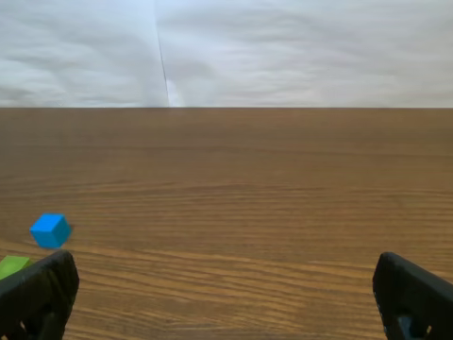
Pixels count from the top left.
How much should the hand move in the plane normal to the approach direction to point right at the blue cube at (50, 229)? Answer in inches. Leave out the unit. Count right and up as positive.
-8, -5
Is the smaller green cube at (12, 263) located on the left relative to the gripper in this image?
Yep.
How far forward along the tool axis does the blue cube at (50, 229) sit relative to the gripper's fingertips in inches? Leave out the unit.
7
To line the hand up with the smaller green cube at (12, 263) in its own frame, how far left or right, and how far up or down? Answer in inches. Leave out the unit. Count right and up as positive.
-8, -5
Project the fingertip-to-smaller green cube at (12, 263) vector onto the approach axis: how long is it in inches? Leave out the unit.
5
